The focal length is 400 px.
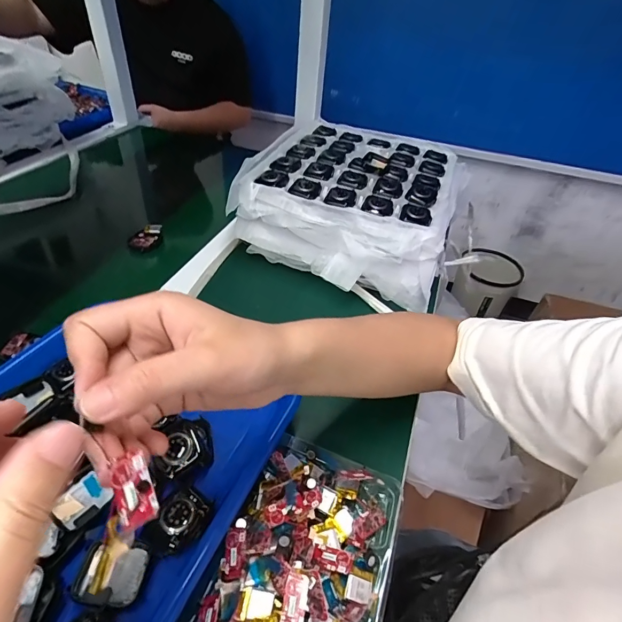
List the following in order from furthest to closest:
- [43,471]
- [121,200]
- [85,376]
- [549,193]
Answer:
[121,200] > [549,193] > [85,376] > [43,471]

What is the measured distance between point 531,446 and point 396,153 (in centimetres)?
44.4

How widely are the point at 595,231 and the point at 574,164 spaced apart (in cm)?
25.5

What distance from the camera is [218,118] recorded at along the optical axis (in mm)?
1133

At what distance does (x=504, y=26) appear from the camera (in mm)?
676

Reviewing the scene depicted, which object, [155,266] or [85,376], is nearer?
[85,376]

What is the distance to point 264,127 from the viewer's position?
1226mm

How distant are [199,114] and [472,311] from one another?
99.1 centimetres

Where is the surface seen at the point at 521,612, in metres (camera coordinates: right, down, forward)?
(0.123, 0.176, 0.231)

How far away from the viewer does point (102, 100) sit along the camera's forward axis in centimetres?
91.0

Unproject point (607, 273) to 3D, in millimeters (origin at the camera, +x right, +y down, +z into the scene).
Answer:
(883, -112, 1176)

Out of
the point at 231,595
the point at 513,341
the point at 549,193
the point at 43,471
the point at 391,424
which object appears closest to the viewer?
the point at 43,471

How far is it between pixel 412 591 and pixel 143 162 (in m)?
0.965

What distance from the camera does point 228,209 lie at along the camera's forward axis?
53.3 centimetres

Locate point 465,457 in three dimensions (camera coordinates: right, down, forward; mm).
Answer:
(315, 298, 805)

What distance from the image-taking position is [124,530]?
0.146m

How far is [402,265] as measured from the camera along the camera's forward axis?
485mm

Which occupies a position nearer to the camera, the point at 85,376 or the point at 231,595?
the point at 85,376

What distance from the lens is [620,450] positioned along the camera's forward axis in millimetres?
227

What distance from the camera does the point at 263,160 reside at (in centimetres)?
55.5

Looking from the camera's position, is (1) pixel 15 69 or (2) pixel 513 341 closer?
(2) pixel 513 341

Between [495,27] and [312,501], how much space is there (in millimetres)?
803

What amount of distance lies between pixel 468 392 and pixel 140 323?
270mm
